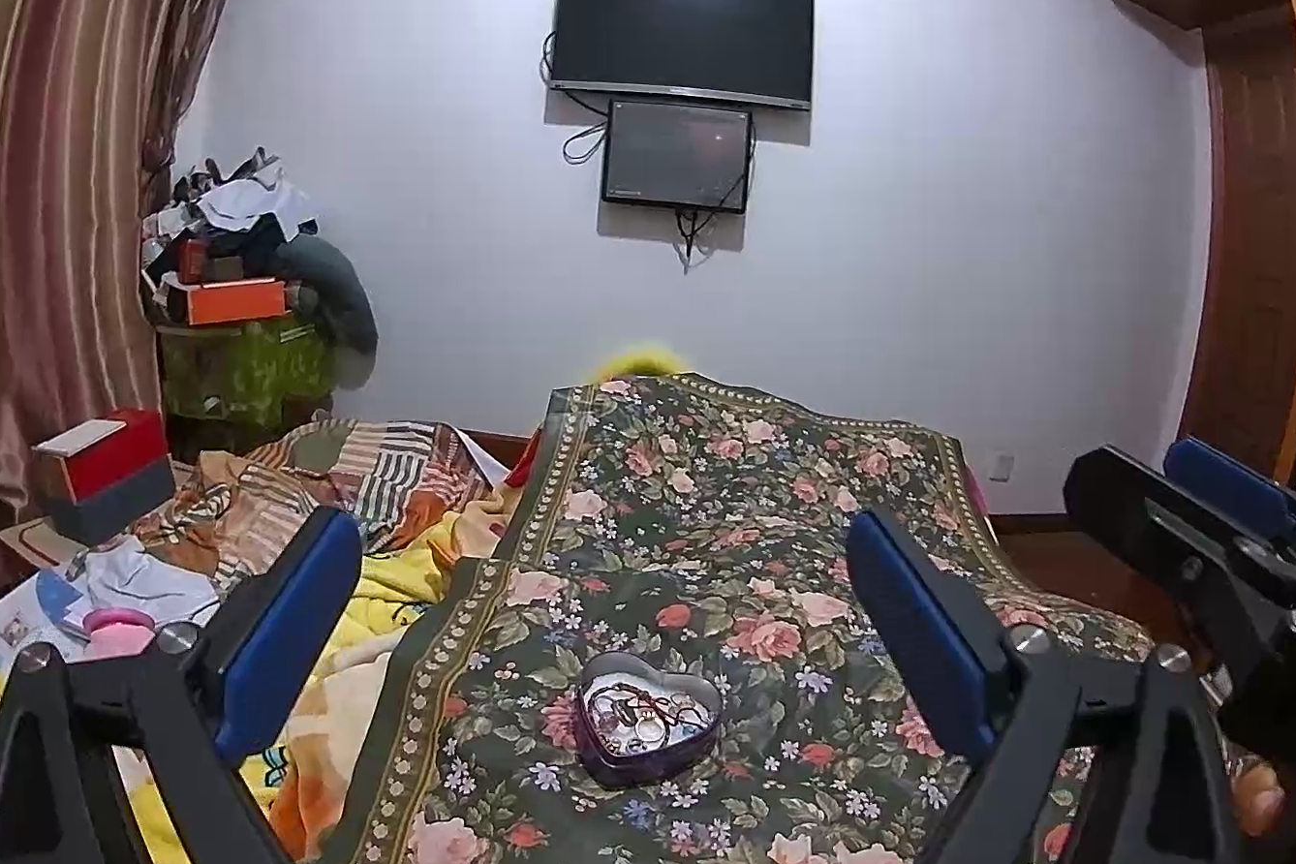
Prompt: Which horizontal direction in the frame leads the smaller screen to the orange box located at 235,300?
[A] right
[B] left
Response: B

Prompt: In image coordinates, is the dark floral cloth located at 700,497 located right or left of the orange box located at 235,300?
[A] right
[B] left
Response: A

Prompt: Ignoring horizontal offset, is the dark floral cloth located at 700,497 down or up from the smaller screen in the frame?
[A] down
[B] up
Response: A

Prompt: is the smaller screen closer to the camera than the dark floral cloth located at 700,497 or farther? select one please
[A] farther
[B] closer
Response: A

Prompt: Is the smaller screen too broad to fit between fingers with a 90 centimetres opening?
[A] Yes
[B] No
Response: B

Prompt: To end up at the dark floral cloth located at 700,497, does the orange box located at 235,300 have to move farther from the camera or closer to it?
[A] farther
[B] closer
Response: B

